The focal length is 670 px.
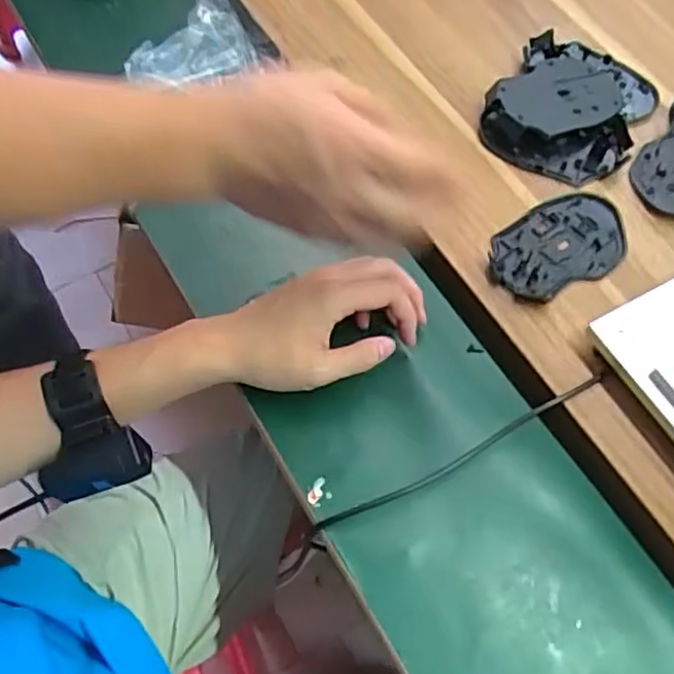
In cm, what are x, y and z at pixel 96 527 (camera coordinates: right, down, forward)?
(-21.1, 16.8, 56.5)

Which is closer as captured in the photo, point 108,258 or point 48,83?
point 48,83

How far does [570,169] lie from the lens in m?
0.561

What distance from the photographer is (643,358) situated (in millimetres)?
448

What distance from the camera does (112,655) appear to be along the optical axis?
497mm

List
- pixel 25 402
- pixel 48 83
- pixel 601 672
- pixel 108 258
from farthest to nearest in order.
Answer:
pixel 108 258 → pixel 25 402 → pixel 601 672 → pixel 48 83

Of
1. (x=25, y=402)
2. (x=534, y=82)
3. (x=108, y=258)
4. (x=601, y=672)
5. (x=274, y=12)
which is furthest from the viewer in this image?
(x=108, y=258)

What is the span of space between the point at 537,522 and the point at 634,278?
0.667 ft

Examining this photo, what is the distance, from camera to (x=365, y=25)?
0.630 m

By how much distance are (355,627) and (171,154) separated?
3.127ft

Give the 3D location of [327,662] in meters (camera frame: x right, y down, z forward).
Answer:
(-0.015, 0.541, 1.052)

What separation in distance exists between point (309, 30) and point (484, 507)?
452 millimetres

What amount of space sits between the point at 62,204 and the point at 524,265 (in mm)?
319

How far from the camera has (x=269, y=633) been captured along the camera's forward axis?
1.086 meters

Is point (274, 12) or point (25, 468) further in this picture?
point (274, 12)

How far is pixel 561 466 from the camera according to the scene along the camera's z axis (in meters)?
0.458

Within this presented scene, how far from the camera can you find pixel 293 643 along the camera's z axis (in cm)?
107.5

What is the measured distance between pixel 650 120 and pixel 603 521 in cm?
34.1

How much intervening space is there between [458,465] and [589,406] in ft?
0.318

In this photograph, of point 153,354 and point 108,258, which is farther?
point 108,258

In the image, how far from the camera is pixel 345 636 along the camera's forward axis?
1.088m

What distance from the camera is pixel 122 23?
70.3 centimetres

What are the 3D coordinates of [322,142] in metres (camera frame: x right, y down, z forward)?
(-0.008, -0.099, 0.365)
